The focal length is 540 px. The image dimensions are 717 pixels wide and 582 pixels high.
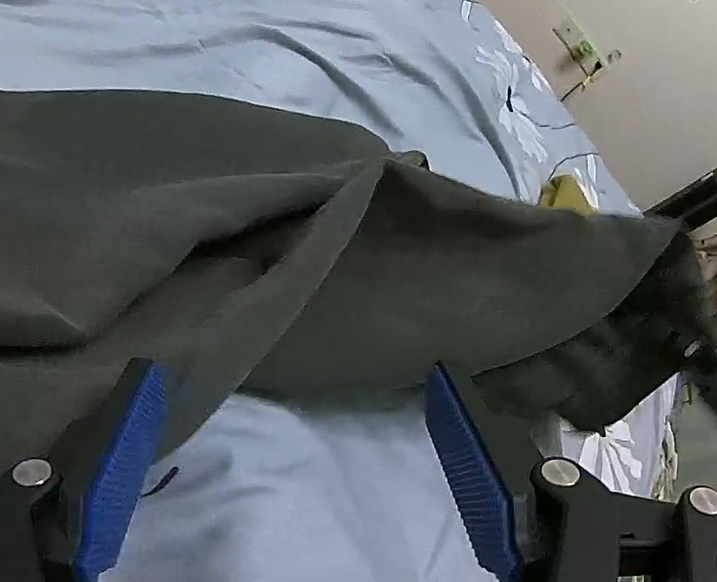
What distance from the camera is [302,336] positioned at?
0.23m

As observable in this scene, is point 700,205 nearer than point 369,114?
No

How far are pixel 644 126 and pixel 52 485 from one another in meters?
2.11

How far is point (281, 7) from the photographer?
0.37 metres

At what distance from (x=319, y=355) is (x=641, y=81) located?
193.9cm

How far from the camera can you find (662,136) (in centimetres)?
172.7

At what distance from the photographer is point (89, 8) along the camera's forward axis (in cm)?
30.7

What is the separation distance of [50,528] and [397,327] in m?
0.18

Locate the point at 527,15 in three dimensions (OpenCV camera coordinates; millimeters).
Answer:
(650, -980, 1705)

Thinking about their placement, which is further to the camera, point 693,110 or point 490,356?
point 693,110

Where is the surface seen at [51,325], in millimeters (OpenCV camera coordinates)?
(-88, 12, 136)

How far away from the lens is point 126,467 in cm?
8.2

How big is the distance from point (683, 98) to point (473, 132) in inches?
66.03

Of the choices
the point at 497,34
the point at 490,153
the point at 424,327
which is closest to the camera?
the point at 424,327

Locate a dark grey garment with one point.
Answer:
(34,245)

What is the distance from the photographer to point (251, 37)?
0.36 meters

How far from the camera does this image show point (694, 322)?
0.938 ft

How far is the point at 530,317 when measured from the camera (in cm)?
25.3
